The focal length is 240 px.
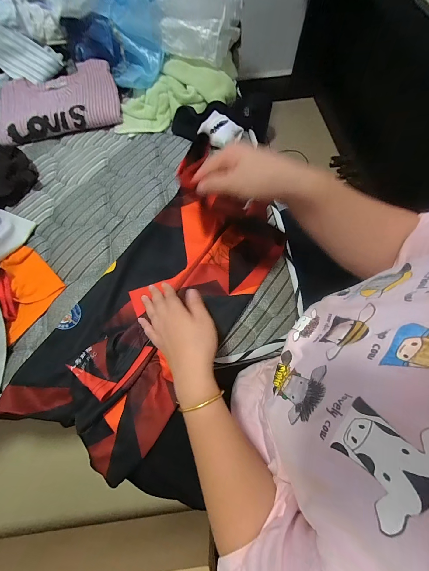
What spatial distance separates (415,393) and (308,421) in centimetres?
8.3

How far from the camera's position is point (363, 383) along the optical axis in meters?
0.19

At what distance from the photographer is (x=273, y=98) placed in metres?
1.47

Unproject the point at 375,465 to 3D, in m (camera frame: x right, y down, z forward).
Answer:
(0.098, 0.110, 0.144)

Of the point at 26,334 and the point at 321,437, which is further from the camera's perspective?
the point at 26,334

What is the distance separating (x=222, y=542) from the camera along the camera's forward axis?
0.798ft

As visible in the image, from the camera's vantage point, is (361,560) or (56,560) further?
(56,560)

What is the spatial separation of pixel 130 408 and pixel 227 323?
21.1 cm

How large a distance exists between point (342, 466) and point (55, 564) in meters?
0.48

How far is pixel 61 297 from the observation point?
1.447 feet

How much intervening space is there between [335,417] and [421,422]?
0.06m

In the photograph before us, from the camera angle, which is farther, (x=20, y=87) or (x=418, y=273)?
(x=20, y=87)

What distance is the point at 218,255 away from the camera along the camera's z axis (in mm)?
470

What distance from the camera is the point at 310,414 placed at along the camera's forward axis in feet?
0.68

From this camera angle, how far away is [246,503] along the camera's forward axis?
266mm

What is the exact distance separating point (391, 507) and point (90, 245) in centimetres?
53.7

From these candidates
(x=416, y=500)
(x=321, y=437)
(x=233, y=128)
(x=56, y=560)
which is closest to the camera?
(x=416, y=500)

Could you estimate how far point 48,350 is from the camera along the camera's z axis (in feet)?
1.32

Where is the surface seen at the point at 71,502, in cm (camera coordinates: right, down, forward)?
(-45.2, 69.0, 70.5)

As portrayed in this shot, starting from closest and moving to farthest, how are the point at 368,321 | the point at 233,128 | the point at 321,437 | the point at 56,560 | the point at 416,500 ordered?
the point at 416,500
the point at 321,437
the point at 368,321
the point at 56,560
the point at 233,128

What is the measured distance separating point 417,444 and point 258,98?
169.3cm

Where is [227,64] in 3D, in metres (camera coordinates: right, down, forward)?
(0.032, -0.593, 0.708)

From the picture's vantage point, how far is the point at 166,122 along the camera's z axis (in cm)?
63.3
